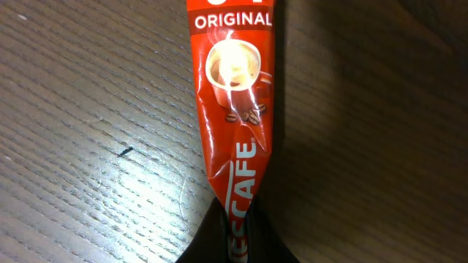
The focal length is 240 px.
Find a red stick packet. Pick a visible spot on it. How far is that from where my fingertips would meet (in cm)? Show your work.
Where the fingertips would meet: pixel (231, 217), depth ≈ 9.5 cm
Red stick packet: pixel (229, 23), depth ≈ 8.0 cm
Ahead = object depth - fingertip depth = 8.0 - 9.5 = -1.5 cm
Right of the fingertips ≈ 0.0 cm
Down from the fingertips ≈ -7.1 cm
Total distance = sqrt(ahead^2 + right^2 + down^2) = sqrt((-1.5)^2 + 0.0^2 + (-7.1)^2) = 7.3 cm
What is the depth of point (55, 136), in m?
0.098
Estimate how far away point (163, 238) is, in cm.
10.0
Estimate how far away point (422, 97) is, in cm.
9.1
